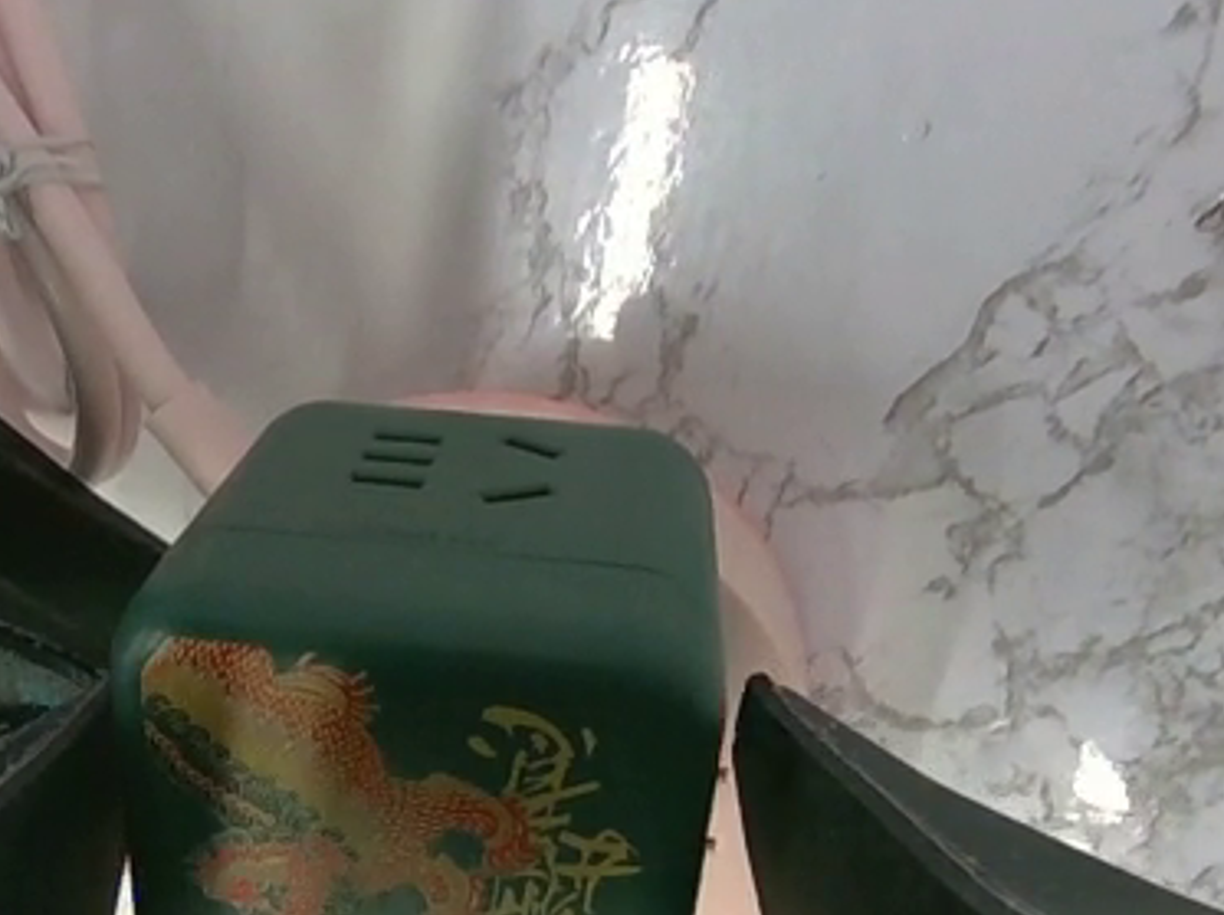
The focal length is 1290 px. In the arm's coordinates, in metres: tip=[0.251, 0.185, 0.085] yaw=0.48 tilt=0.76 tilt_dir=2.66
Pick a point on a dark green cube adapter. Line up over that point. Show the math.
Dark green cube adapter: at (424, 657)
Going straight down, the gripper lands at: (433, 716)
Offset right in the image ≈ 0.016 m
Offset up in the image ≈ 0.019 m
Image right, in the arm's axes = (cos(yaw), sin(yaw)) = (cos(0.48), sin(0.48)) = (0.887, 0.462)
Image up, in the arm's axes = (-sin(yaw), cos(yaw)) = (-0.462, 0.887)
Move = offset right × image right + offset up × image up = 0.016 × (0.887, 0.462) + 0.019 × (-0.462, 0.887) = (0.005, 0.024) m
New position = tip + move = (0.251, 0.185) + (0.005, 0.024) = (0.256, 0.209) m
Distance to move = √(0.005² + 0.024²) = 0.025 m
Already lined up (within 0.02 m)? 0.025 ≥ 0.02, so no
